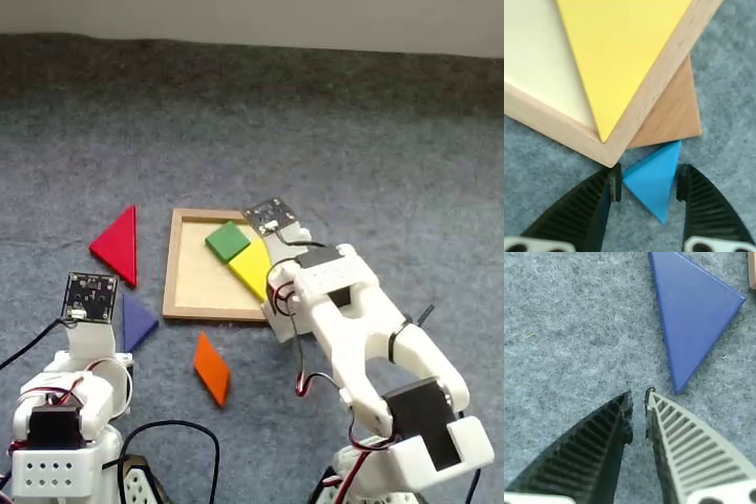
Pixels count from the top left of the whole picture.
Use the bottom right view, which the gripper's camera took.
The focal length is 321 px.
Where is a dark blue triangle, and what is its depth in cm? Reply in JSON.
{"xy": [689, 314], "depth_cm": 12.6}
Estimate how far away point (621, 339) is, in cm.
13.5
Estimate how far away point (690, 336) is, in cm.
12.5
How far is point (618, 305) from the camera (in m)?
0.136
